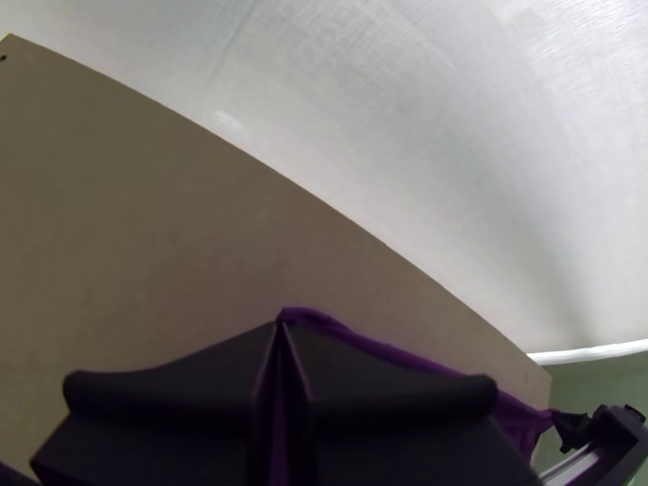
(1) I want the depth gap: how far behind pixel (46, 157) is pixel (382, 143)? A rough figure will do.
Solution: approx. 15 centimetres
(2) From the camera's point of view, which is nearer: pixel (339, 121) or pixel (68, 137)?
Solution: pixel (68, 137)
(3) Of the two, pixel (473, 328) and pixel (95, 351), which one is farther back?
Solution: pixel (473, 328)
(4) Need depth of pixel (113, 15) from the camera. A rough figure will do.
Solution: approx. 17 centimetres
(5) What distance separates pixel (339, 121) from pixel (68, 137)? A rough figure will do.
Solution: approx. 22 centimetres
